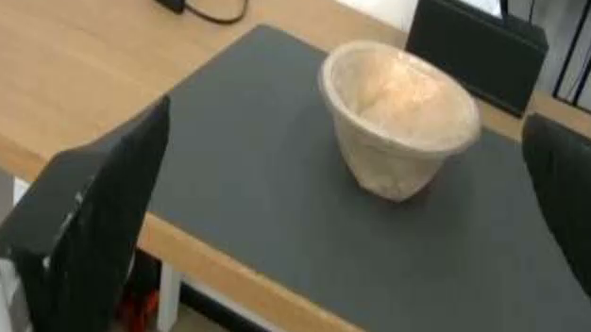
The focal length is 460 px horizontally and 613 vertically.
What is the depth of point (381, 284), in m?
0.353
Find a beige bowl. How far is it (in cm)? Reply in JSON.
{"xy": [402, 115], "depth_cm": 50.0}
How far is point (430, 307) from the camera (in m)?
0.347
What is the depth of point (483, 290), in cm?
37.6
